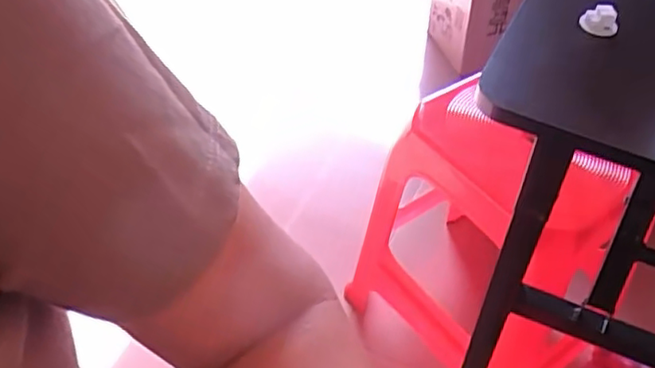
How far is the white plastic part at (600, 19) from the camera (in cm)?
56.3
